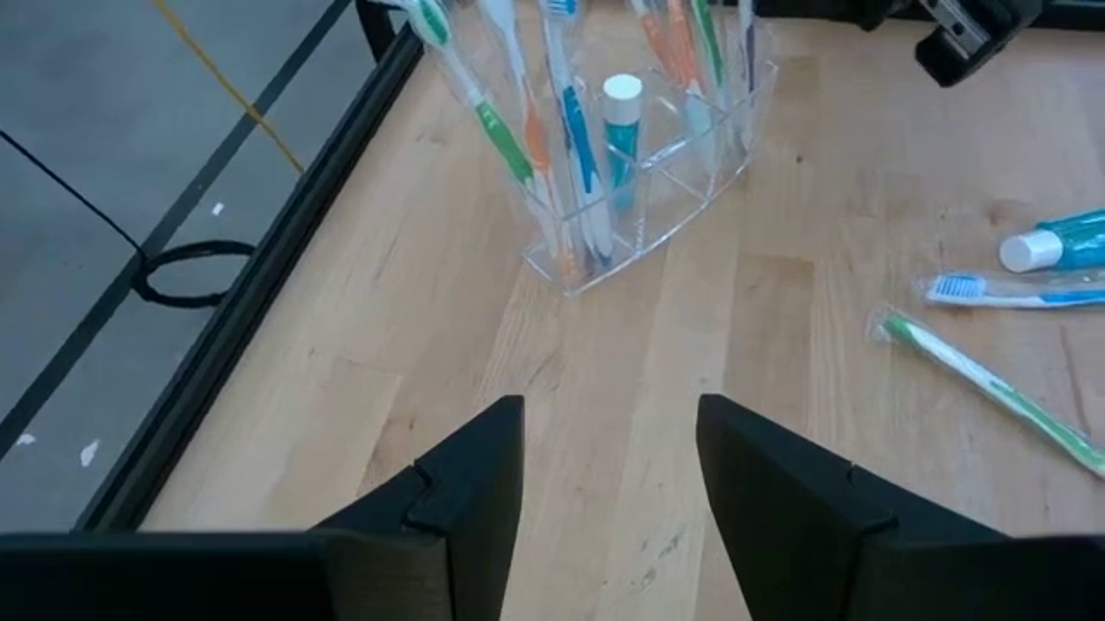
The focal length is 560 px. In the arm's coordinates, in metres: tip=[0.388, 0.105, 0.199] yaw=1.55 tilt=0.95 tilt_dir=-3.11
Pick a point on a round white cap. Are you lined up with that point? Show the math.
Round white cap: pixel (1029, 250)
Spot straight below the gripper: (608, 582)
Offset right in the image ~ 0.260 m
Offset up in the image ~ 0.173 m
Image right, in the arm's axes = (cos(yaw), sin(yaw)) = (cos(1.55), sin(1.55)) = (0.021, 1.000)
Image up, in the arm's axes = (-sin(yaw), cos(yaw)) = (-1.000, 0.021)
Move = offset right * image right + offset up * image up = 0.260 * (0.021, 1.000) + 0.173 * (-1.000, 0.021) = (-0.168, 0.264) m
New position = tip + move = (0.388, 0.105) + (-0.168, 0.264) = (0.220, 0.369) m
Distance to move = sqrt((-0.168)**2 + 0.264**2) = 0.313 m
Lined up (within 0.02 m)? 0.313 >= 0.02, so no
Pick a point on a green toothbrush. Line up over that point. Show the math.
Green toothbrush: pixel (900, 326)
Spot straight below the gripper: (608, 582)
Offset right in the image ~ 0.178 m
Offset up in the image ~ 0.134 m
Image right, in the arm's axes = (cos(yaw), sin(yaw)) = (cos(1.55), sin(1.55)) = (0.021, 1.000)
Image up, in the arm's axes = (-sin(yaw), cos(yaw)) = (-1.000, 0.021)
Move = offset right * image right + offset up * image up = 0.178 * (0.021, 1.000) + 0.134 * (-1.000, 0.021) = (-0.130, 0.181) m
New position = tip + move = (0.388, 0.105) + (-0.130, 0.181) = (0.258, 0.286) m
Distance to move = sqrt((-0.130)**2 + 0.181**2) = 0.223 m
Lined up already (within 0.02 m)? 0.223 >= 0.02, so no
